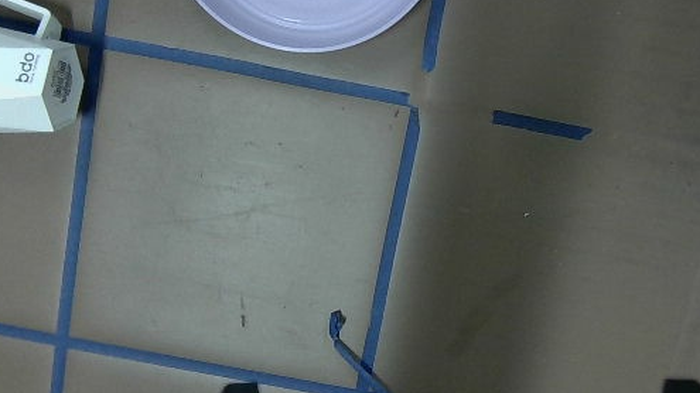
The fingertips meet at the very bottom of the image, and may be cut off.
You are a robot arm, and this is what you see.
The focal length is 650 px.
- I need the distance between the fingertips and the white mug. (Unit: cm) Use a full sentence.
- The gap from the gripper tips to the white mug is around 38.9 cm.
